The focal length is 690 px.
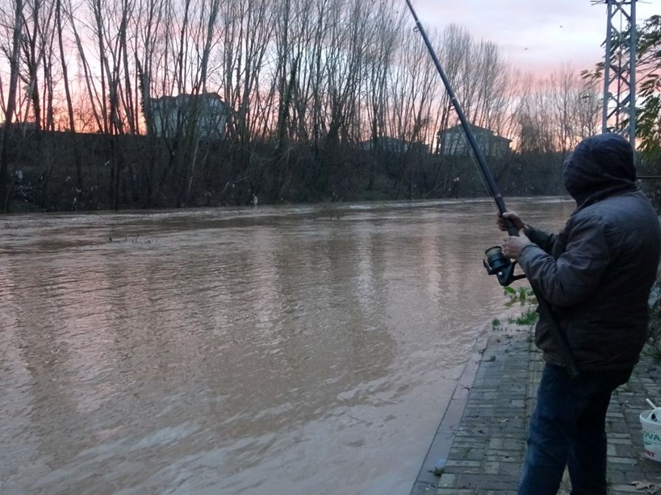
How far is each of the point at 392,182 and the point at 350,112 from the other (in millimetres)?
10746

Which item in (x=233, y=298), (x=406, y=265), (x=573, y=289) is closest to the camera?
(x=573, y=289)

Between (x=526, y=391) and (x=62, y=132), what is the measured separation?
41.4 m

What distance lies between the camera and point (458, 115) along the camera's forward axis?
427 centimetres

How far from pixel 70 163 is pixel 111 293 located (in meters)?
33.4

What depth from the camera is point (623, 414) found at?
4.60 m

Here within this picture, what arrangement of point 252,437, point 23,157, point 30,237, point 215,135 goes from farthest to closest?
point 215,135
point 23,157
point 30,237
point 252,437

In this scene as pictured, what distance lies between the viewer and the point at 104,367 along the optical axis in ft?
20.6

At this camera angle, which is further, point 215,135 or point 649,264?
point 215,135

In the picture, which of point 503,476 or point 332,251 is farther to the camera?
point 332,251

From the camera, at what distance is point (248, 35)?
148 ft

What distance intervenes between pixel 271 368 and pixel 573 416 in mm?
3839

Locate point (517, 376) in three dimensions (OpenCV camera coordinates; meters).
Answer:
(1.51, 1.04, 5.64)

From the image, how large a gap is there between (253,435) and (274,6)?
147 ft

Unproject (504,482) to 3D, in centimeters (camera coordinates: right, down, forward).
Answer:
(90, 122, 362)

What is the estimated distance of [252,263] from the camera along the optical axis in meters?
14.0

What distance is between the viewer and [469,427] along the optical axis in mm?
4511

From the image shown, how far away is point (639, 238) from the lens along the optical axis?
8.62 ft

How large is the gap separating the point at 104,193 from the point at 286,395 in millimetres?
38200

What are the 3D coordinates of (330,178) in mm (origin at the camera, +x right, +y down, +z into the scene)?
(-27, -5632, 56477)

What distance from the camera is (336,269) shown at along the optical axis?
42.7ft

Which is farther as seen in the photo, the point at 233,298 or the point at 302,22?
the point at 302,22

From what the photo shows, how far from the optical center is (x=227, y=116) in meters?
46.4
